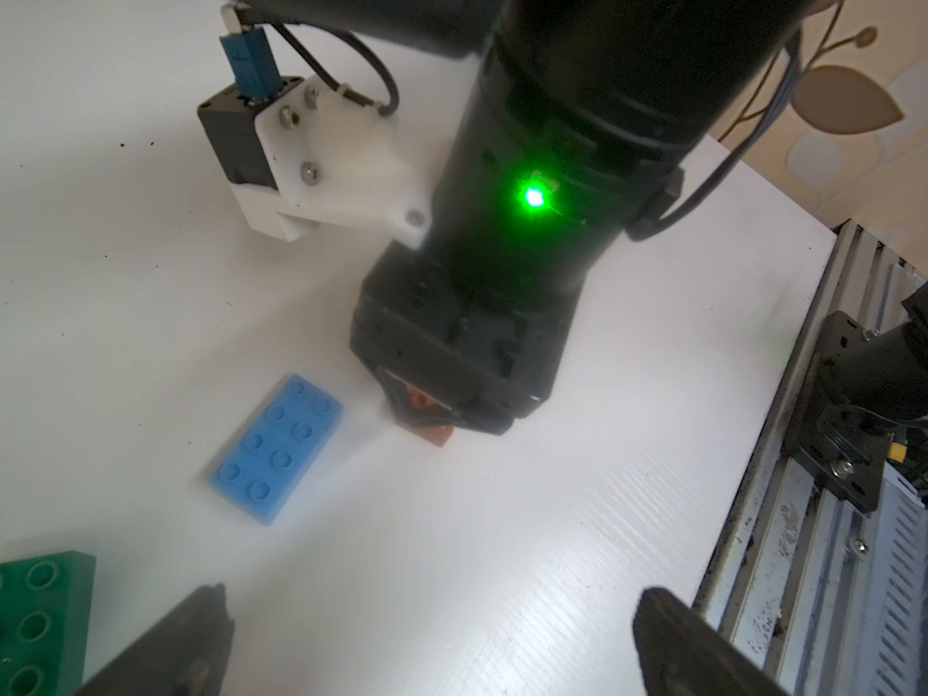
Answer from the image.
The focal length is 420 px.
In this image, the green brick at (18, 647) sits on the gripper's left.
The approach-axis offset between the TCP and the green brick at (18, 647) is one inch.
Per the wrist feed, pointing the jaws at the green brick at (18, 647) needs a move down.
